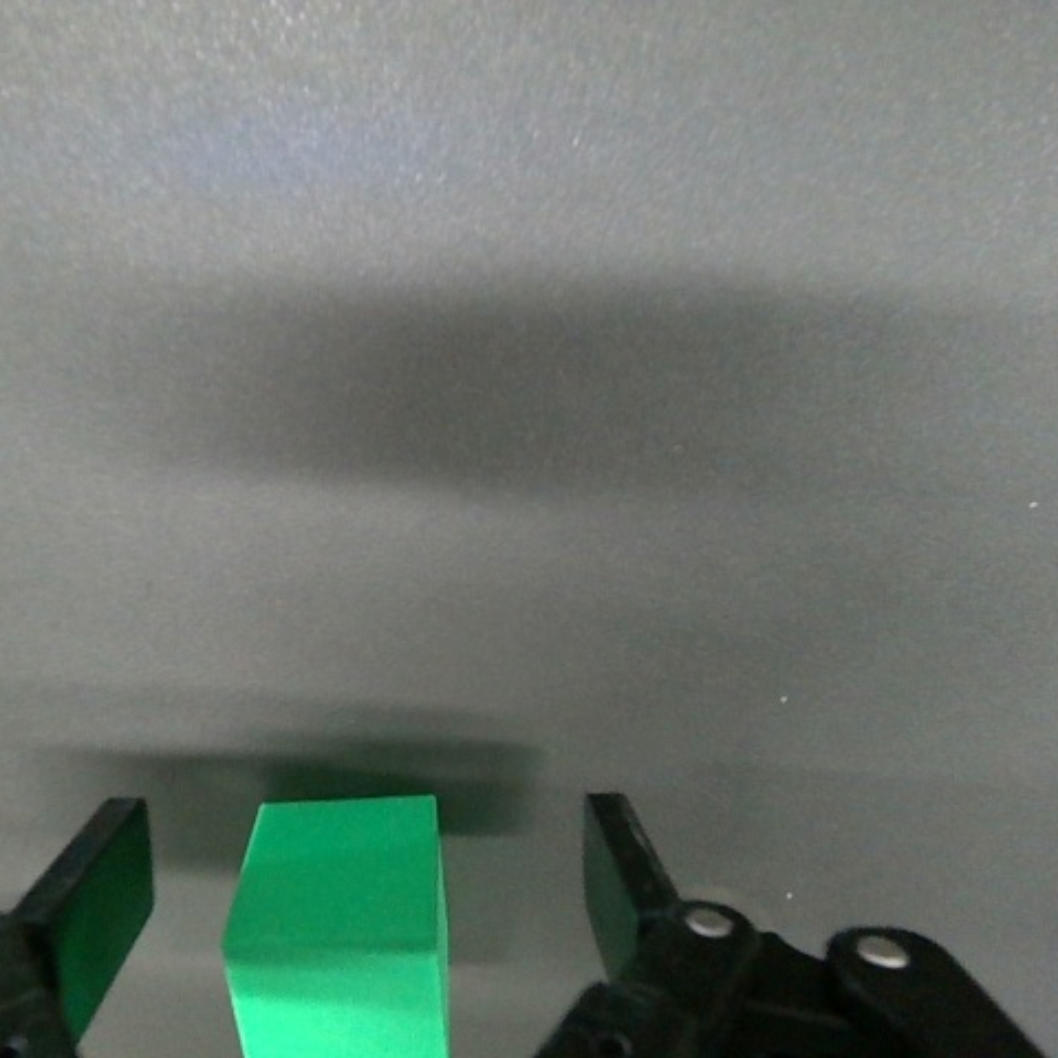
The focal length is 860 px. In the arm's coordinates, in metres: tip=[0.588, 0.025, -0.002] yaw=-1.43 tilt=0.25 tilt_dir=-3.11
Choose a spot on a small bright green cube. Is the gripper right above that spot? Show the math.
Small bright green cube: at (336, 929)
Where the gripper would land: (369, 861)
Gap right in the image ≈ -0.002 m
Gap up in the image ≈ 0.012 m, after correcting for the viewing angle (in raw pixels, the point is below the landing spot)
Image right, in the arm's axes = (cos(yaw), sin(yaw)) = (cos(-1.43), sin(-1.43)) = (0.140, -0.990)
Image up, in the arm's axes = (-sin(yaw), cos(yaw)) = (0.990, 0.140)
Move = gap right × image right + gap up × image up = -0.002 × (0.140, -0.990) + 0.012 × (0.990, 0.140) = (0.012, 0.004) m
New position = tip + move = (0.588, 0.025) + (0.012, 0.004) = (0.600, 0.029) m
Distance to move = √(0.012² + 0.004²) = 0.013 m
Lined up (within 0.02 m)? 0.013 < 0.02, so yes
